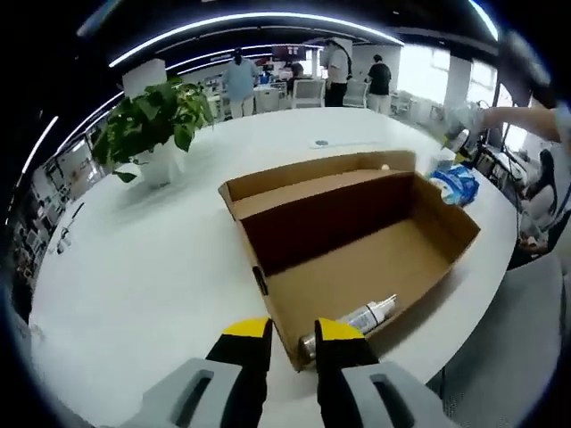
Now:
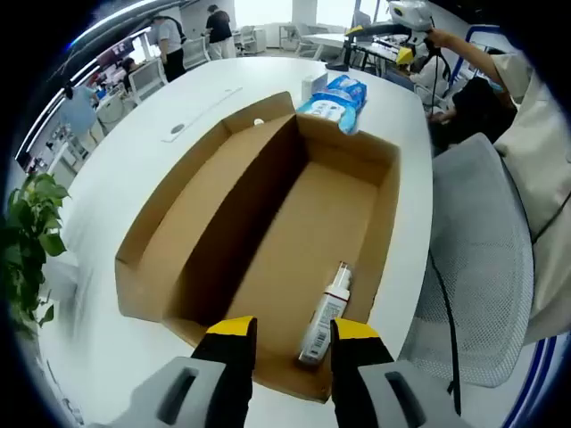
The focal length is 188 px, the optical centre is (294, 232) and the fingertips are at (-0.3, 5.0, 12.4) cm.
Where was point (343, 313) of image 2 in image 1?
[369, 333]
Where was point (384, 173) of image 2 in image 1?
[459, 251]
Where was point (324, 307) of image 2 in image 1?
[360, 316]
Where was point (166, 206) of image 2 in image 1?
[283, 184]
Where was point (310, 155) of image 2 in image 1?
[411, 214]
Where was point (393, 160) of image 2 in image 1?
[470, 241]
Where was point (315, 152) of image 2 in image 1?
[416, 214]
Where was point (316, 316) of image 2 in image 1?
[346, 318]
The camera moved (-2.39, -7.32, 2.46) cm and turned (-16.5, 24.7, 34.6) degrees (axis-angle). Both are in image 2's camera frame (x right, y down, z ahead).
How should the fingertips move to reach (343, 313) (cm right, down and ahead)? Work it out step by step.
Match in image 1: (369, 333)
Lens distortion: large, but it mostly cancels out here
With the camera's turn undone = (369, 333) rotated by (16.5, -24.7, -34.6) degrees = (307, 240)
Shift in y = 240 - 313 = -73 px
Pixels from centre = 240 - 232 = 8 px
Depth = (focal length * move down - pixels from centre * move ahead) / shift = (188 * (-7.32) - 8 * 2.46) / (-73) = (-1376.16 - 19.68) / (-73) = -1395.84 / (-73) = 19.1 cm
Right of the camera ≈ 5.5 cm
Down from the camera ≈ 9.1 cm
Offset = (right, down, depth) - fingertips = (5.5, 9.1, 19.1) - (-0.3, 5.0, 12.4) = (5.8, 4.1, 6.7) cm
If I closed now, would that point be between the fingertips? no
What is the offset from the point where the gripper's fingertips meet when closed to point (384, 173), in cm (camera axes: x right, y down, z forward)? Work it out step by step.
Match in image 1: (459, 251)
Lens distortion: too large to triangulate
Depth by eye ≈ 24.9 cm
Right of the camera ≈ 13.6 cm
Down from the camera ≈ -8.8 cm
Offset = (right, down, depth) - fingertips = (13.6, -8.8, 24.9) - (-0.3, 5.0, 12.4) = (13.9, -13.8, 12.5) cm
If I closed now, would that point be between the fingertips? no
